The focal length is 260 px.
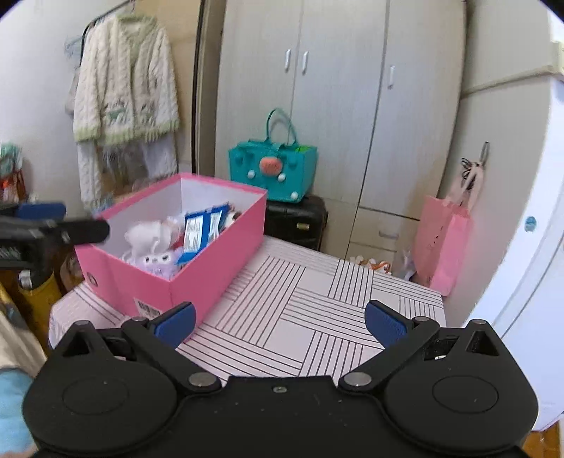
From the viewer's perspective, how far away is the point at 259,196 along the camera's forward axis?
0.479 m

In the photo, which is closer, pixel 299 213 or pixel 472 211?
pixel 472 211

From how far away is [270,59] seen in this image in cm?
90.4

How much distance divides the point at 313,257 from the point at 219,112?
914 millimetres

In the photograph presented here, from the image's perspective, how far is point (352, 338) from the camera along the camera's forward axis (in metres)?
0.347

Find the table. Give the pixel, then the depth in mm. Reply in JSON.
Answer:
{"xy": [317, 317], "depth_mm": 377}

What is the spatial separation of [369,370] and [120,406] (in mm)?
61

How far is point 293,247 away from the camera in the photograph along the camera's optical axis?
0.528m

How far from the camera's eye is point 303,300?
406 mm

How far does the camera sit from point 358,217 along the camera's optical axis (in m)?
1.168

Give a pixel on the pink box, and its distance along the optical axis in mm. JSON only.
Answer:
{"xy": [212, 268], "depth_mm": 332}

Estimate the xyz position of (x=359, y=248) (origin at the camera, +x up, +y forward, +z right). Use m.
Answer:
(-0.018, 1.249, 0.393)

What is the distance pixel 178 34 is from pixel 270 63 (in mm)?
582

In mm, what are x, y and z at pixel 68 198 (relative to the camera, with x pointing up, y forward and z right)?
(303, 1284, -1363)

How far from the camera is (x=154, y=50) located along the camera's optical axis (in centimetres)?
89.7

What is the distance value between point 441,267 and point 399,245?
51.7 centimetres

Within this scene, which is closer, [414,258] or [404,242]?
[414,258]

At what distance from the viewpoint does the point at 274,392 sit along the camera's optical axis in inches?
2.14
